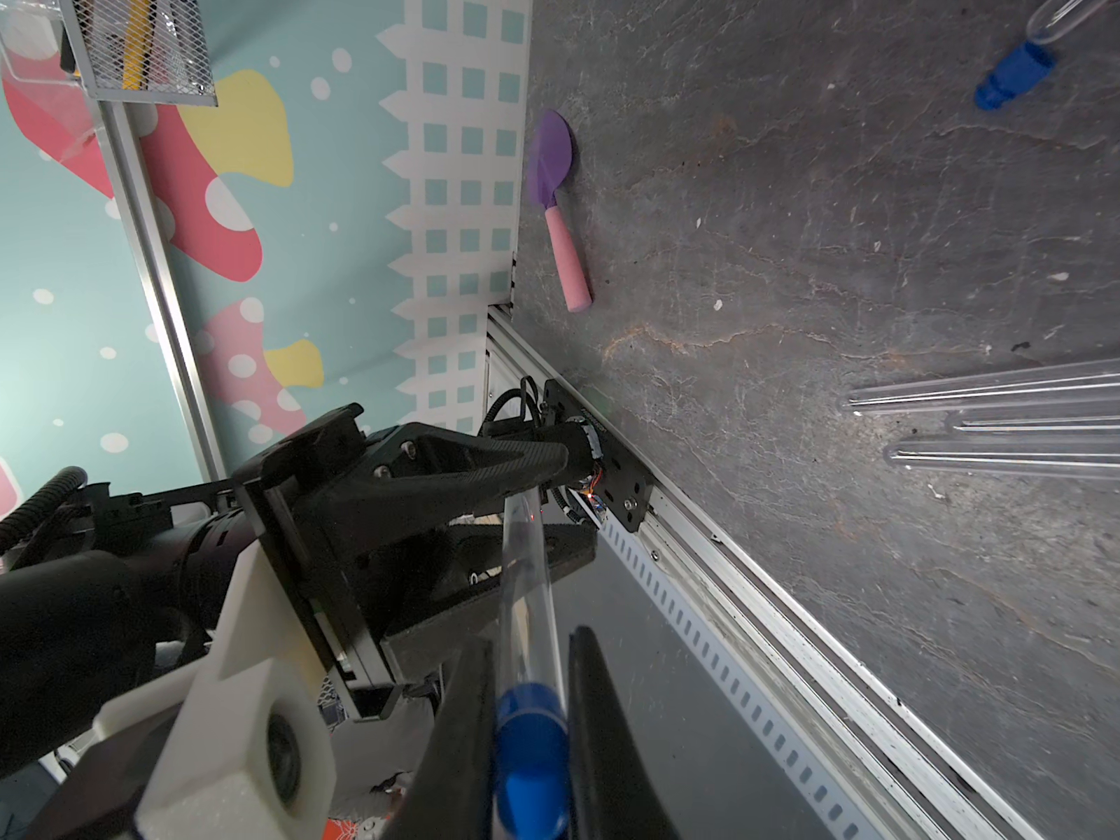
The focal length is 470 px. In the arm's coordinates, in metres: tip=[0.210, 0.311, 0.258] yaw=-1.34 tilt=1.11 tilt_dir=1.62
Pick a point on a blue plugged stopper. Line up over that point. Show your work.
Blue plugged stopper: at (529, 750)
Spot straight below the gripper: (1052, 454)
Offset right in the picture ~ 0.024 m, after correcting for the viewing angle (in raw pixels, the point is left of the landing spot)
Offset up in the picture ~ 0.014 m, after correcting for the viewing angle (in raw pixels, the point is below the landing spot)
Picture right, in the arm's axes = (cos(yaw), sin(yaw)) = (cos(-1.34), sin(-1.34)) = (0.229, -0.973)
Picture up, in the arm's axes = (-sin(yaw), cos(yaw)) = (0.973, 0.229)
Move = offset right * picture right + offset up * picture up = 0.024 * (0.229, -0.973) + 0.014 * (0.973, 0.229) = (0.019, -0.020) m
New position = tip + move = (0.210, 0.311) + (0.019, -0.020) = (0.229, 0.291) m
Distance to move = sqrt(0.019**2 + (-0.020)**2) = 0.028 m
Lined up before the move (within 0.02 m)? 0.028 >= 0.02, so no
